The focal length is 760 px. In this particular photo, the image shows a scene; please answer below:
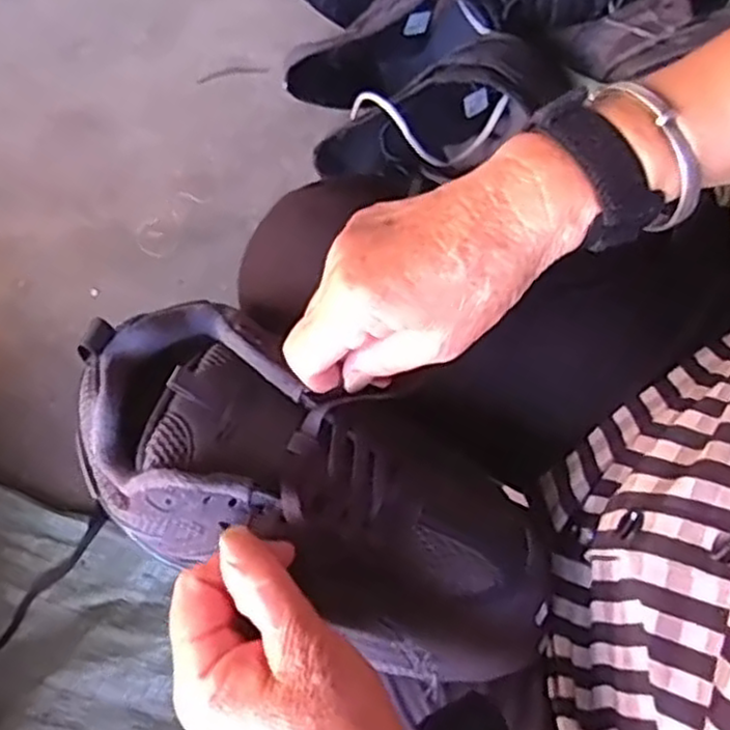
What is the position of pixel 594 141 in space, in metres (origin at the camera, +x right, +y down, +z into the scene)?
(0.090, -0.087, 0.296)

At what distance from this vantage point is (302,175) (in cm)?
85.1

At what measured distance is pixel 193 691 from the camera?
11.28 inches

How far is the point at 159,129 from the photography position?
0.858 meters

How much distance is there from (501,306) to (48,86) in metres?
0.764

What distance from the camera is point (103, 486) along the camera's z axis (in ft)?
1.142

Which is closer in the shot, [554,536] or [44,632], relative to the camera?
[554,536]

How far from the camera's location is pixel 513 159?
1.008 feet

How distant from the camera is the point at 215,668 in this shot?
0.286 meters

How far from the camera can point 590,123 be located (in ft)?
0.984

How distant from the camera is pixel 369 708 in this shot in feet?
0.947

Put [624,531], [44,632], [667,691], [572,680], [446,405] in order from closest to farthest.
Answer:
[667,691] → [624,531] → [572,680] → [446,405] → [44,632]

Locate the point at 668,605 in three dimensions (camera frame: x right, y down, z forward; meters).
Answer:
(0.114, 0.090, 0.289)

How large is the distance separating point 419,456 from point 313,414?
0.204 feet

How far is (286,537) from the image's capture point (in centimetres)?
32.8

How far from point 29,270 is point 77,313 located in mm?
77

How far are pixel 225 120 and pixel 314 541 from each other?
25.80 inches

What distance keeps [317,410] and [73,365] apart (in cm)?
52.3

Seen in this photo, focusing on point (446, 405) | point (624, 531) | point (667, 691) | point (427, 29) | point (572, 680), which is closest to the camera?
point (667, 691)

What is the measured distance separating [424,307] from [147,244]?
0.599 meters

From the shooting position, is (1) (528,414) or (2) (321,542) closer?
(2) (321,542)

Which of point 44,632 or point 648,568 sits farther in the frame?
point 44,632

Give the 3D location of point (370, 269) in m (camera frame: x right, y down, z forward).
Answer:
(0.002, -0.038, 0.298)
